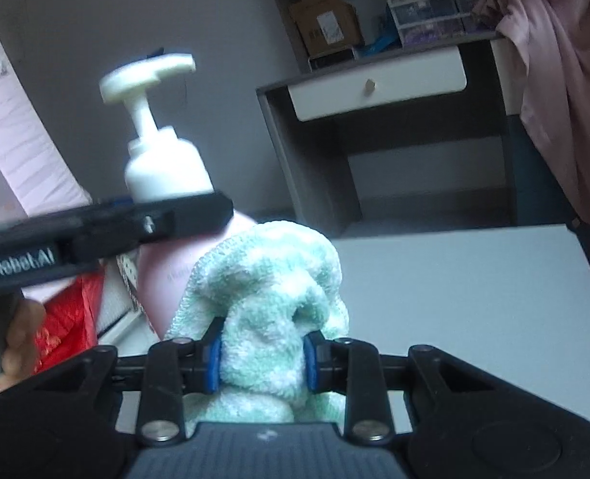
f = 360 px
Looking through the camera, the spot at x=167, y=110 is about 1.950 metres away.
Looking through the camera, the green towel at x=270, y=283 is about 0.111 metres away.
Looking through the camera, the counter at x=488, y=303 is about 0.256 metres away.
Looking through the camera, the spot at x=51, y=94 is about 2.269 metres away.
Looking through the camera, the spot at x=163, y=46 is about 1.731 metres away.
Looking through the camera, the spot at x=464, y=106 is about 1.296 metres away.
